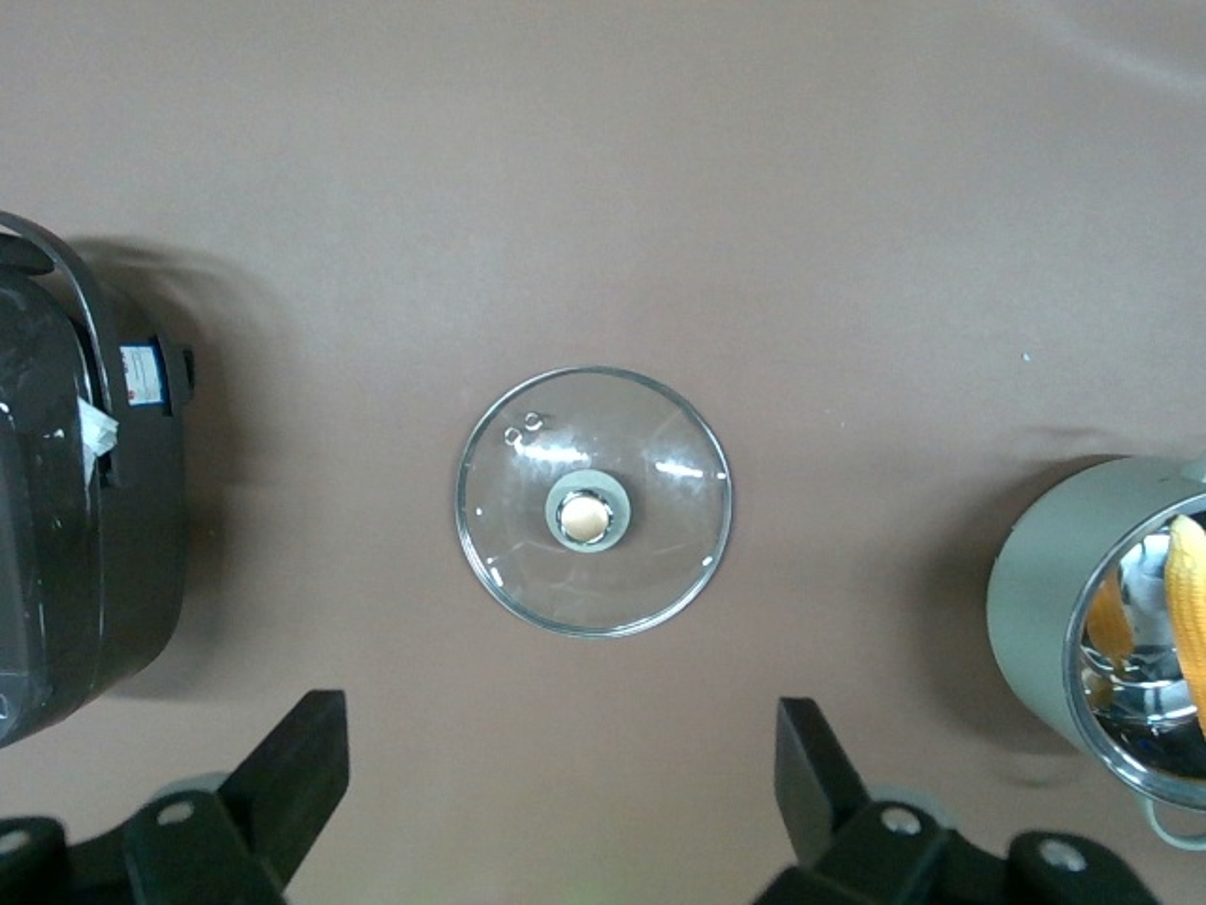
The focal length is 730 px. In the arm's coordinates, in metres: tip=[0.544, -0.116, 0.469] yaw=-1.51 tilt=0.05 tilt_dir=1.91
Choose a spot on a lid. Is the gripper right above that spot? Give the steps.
Lid: at (592, 485)
Where the gripper would land: (624, 476)
Error right in the picture ≈ -0.024 m
Error up in the picture ≈ -0.002 m
Picture right, in the arm's axes = (cos(yaw), sin(yaw)) = (cos(-1.51), sin(-1.51)) = (0.061, -0.998)
Picture up, in the arm's axes = (-sin(yaw), cos(yaw)) = (0.998, 0.061)
Move = error right × picture right + error up × picture up = -0.024 × (0.061, -0.998) + (-0.002) × (0.998, 0.061) = (-0.003, 0.024) m
New position = tip + move = (0.544, -0.116) + (-0.003, 0.024) = (0.541, -0.092) m
Length of the move = √((-0.003)² + 0.024²) = 0.024 m
Lined up (within 0.02 m)? 0.024 ≥ 0.02, so no
